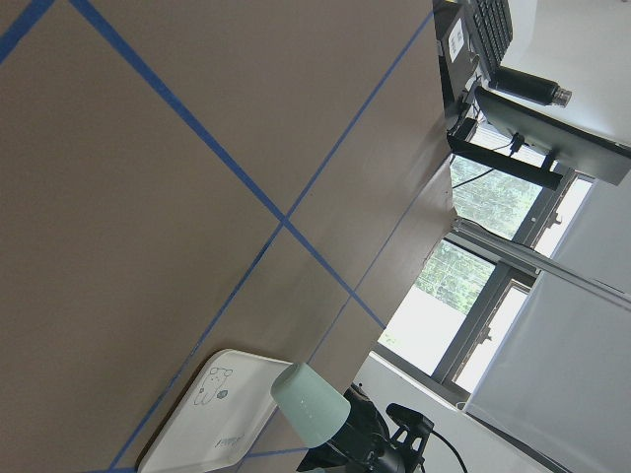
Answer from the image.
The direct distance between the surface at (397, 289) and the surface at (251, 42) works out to 0.904 m.
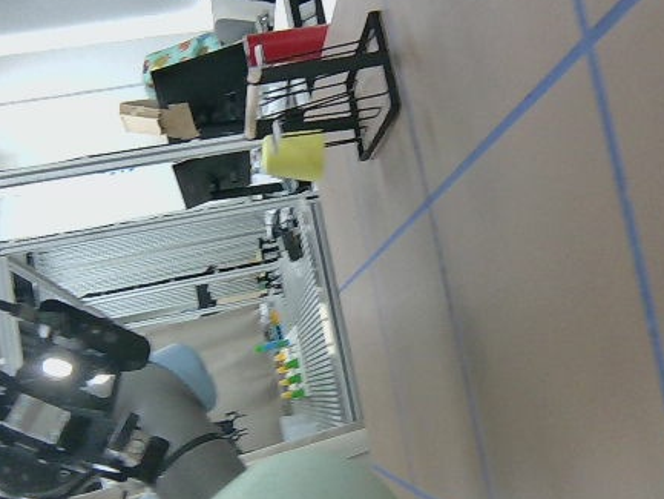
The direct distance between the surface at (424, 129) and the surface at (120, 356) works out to 0.433 m.
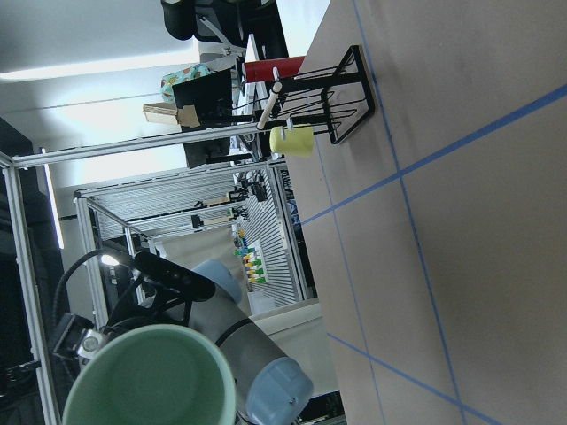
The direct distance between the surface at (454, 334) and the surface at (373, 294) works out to 0.281 m.
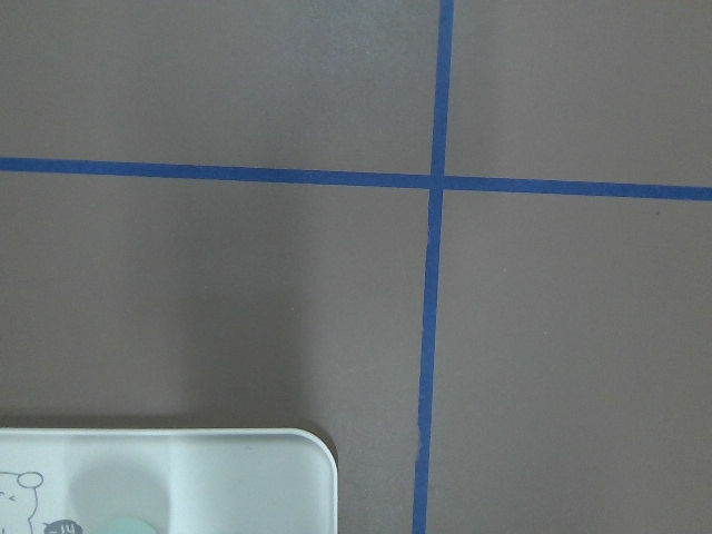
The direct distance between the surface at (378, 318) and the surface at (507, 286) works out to 0.099 m.
